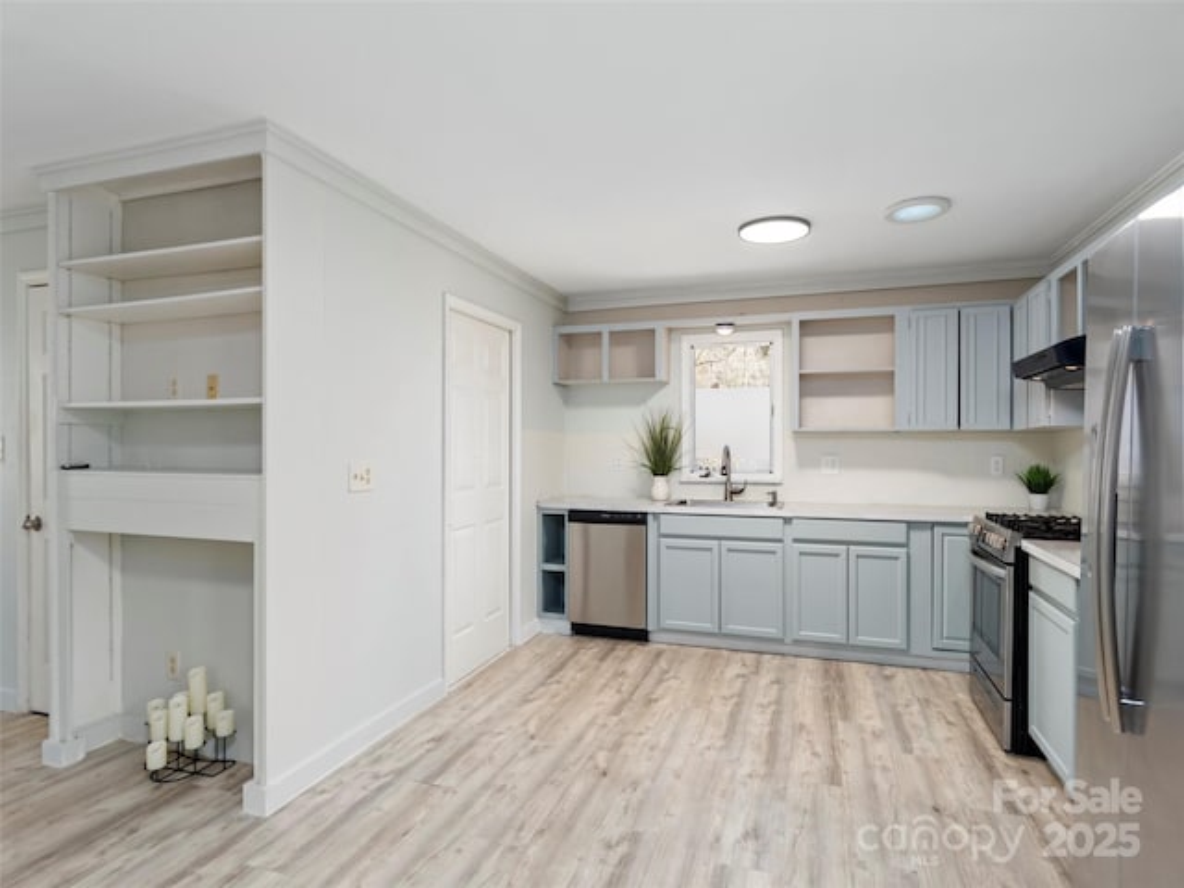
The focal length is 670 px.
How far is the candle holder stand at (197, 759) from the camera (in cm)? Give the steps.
Opposite edges: (150, 780), (234, 760)
True span ≈ 35.7 cm
Apparent span = √((234 - 150)² + (780 - 760)²) = 86 px
Depth = focal length · true span / apparent span = 670 · 35.7 / 86 = 278.1 cm
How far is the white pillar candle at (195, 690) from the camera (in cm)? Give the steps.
Opposite edges: (196, 666), (198, 715)
True span ≈ 19.7 cm
Apparent span = √((198 - 196)² + (715 - 666)²) = 49 px
Depth = focal length · true span / apparent span = 670 · 19.7 / 49 = 269.4 cm
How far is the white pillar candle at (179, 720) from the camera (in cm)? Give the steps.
Opposite edges: (177, 693), (177, 742)
True span ≈ 19.9 cm
Apparent span = 742 - 693 = 49 px
Depth = focal length · true span / apparent span = 670 · 19.9 / 49 = 272.1 cm
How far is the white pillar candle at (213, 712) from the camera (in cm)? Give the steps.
Opposite edges: (216, 690), (213, 730)
True span ≈ 16.3 cm
Apparent span = √((216 - 213)² + (730 - 690)²) = 40 px
Depth = focal length · true span / apparent span = 670 · 16.3 / 40 = 273.0 cm
